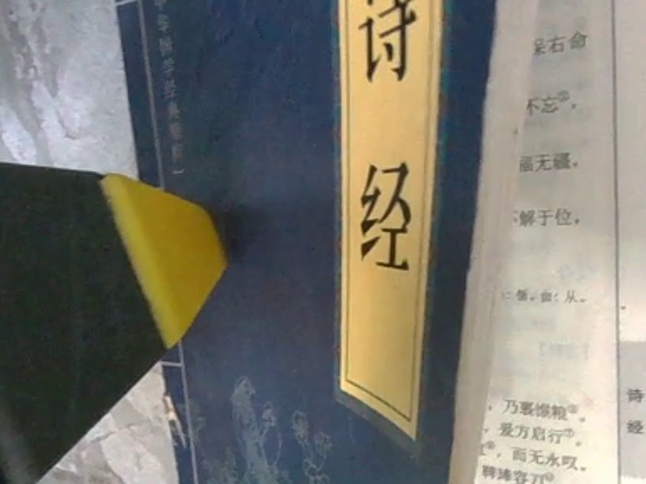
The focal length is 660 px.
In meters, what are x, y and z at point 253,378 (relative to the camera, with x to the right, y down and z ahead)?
(-0.017, 0.034, 0.160)

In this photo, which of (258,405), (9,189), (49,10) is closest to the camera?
(9,189)

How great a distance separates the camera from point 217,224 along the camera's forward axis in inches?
6.51

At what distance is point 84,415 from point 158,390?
0.09m

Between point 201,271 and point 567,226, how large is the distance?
81 mm

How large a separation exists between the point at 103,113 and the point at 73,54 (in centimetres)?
2.1

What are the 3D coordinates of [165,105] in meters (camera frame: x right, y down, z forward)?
(-0.042, -0.037, 0.180)

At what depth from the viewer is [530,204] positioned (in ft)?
0.46

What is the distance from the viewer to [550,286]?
0.14m

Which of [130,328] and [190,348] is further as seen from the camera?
[190,348]

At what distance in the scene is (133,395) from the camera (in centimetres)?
20.9

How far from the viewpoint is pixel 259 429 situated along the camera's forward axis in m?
0.16

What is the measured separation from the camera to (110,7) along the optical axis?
0.19 metres

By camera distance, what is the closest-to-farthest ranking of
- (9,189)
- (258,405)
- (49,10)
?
1. (9,189)
2. (258,405)
3. (49,10)

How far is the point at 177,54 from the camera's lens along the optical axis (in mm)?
173

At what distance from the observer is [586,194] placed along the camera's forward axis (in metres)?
0.13

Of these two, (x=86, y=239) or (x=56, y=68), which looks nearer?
(x=86, y=239)

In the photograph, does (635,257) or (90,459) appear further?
(90,459)

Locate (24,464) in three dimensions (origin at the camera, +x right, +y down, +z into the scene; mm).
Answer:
(-50, 37, 107)

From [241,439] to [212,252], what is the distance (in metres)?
0.05

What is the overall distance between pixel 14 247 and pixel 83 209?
16 millimetres

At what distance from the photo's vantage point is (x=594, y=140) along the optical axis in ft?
0.43

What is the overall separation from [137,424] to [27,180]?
118 mm
